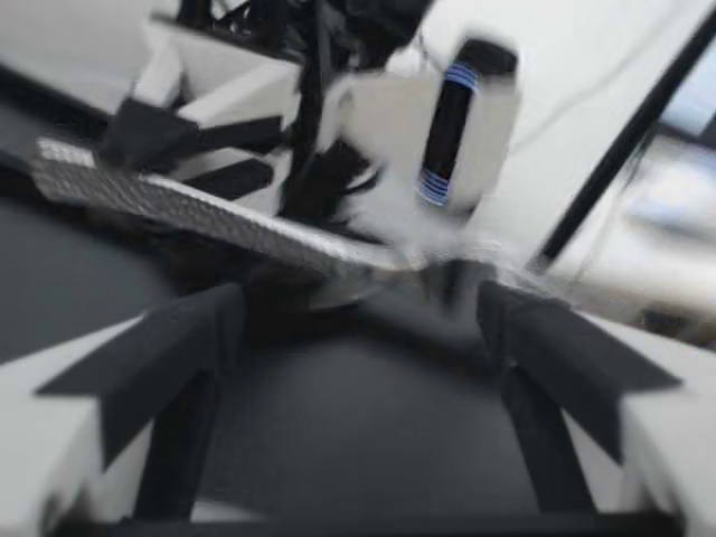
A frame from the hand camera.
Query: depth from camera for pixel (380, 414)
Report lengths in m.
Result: 0.587m
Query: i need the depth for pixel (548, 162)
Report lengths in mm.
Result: 903mm
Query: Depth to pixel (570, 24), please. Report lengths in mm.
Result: 847mm
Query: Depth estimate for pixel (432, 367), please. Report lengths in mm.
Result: 679mm
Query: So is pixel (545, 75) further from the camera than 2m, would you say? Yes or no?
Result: no
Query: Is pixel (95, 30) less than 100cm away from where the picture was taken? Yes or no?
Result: yes
